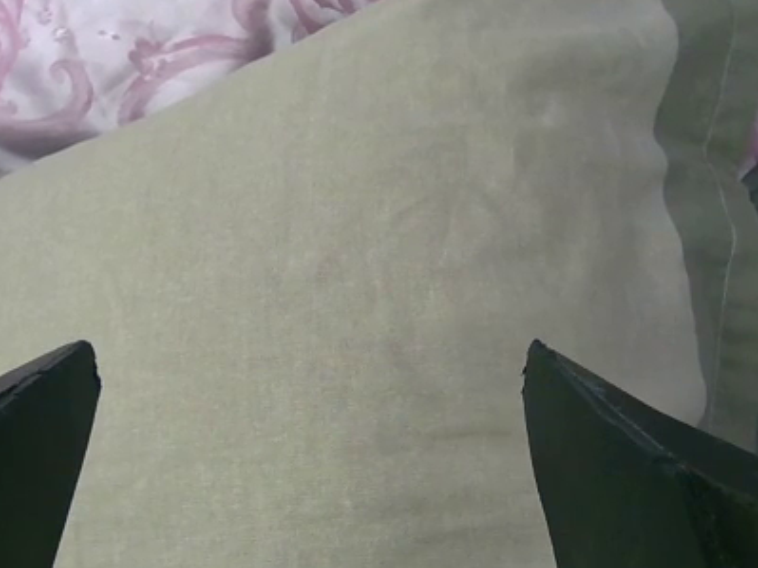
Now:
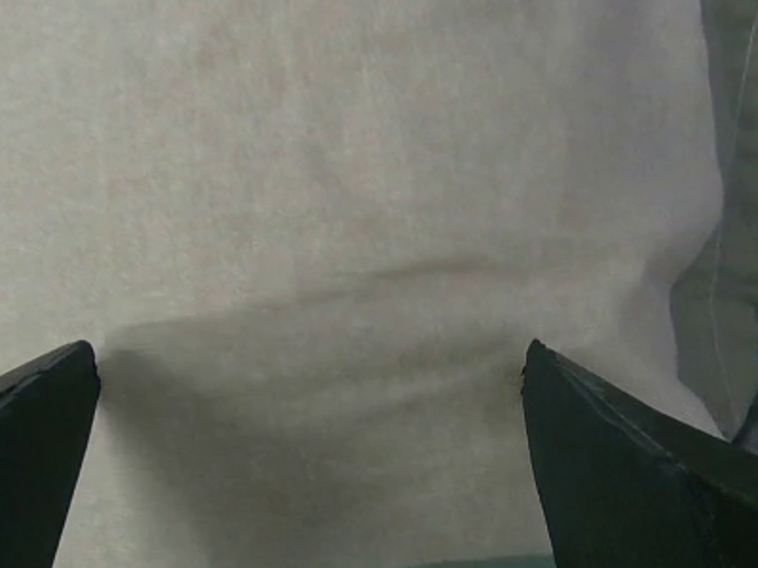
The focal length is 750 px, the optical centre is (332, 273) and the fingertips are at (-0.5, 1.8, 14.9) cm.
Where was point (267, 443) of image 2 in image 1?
[352, 554]
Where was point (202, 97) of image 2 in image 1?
[318, 304]
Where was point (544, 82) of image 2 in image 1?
[559, 304]
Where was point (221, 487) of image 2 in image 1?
out of view
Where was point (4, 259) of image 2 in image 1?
[169, 408]
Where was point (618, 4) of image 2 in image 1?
[618, 248]
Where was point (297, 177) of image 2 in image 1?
[382, 363]
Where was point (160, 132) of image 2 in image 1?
[288, 326]
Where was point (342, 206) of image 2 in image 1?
[413, 385]
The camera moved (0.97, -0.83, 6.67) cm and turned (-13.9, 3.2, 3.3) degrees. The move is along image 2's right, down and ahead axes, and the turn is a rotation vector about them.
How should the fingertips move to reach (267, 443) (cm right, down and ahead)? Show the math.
Match in image 1: (352, 554)
Lens distortion: small
Without the rotation = (352, 554) rotated by (13.9, -3.2, -3.3) degrees = (320, 360)
Shift in y = 360 − 443 = -83 px
Pixels from centre = 360 − 273 = 87 px
Depth = (focal length × move down − pixels from centre × move ahead) ÷ shift = (750 × (-0.83) − 87 × 6.67) ÷ (-83) = (-622.5 − 580.29) ÷ (-83) = -1202.79 ÷ (-83) = 14.5 cm
Right of the camera = (x − centre x) × depth ÷ focal length = (267 − 332) × 14.5 ÷ 750 = -1.3 cm
Down from the camera = (y − centre y) × depth ÷ focal length = (443 − 273) × 14.5 ÷ 750 = 3.3 cm
Offset = (right, down, depth) − fingertips = (-1.3, 3.3, 14.5) − (-0.5, 1.8, 14.9) = (-0.8, 1.5, -0.4) cm
Between the fingers? yes
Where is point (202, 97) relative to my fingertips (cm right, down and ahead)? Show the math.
Match in image 1: (318, 304)
Lens distortion: small
Without the rotation = (318, 304) rotated by (13.9, -3.2, -3.3) degrees = (272, 122)
Shift in x = 272 − 202 = 70 px
Pixels from centre = 272 − 332 = -60 px
Depth = (focal length × move right − pixels from centre × move ahead) ÷ shift = (750 × 0.97 − (-60) × 6.67) ÷ 70 = (727.5 − (-400.2)) ÷ 70 = 1127.7 ÷ 70 = 16.1 cm
Right of the camera = (x − centre x) × depth ÷ focal length = (202 − 332) × 16.1 ÷ 750 = -2.8 cm
Down from the camera = (y − centre y) × depth ÷ focal length = (97 − 273) × 16.1 ÷ 750 = -3.8 cm
Offset = (right, down, depth) − fingertips = (-2.8, -3.8, 16.1) − (-0.5, 1.8, 14.9) = (-2.3, -5.6, 1.2) cm
Between the fingers? no
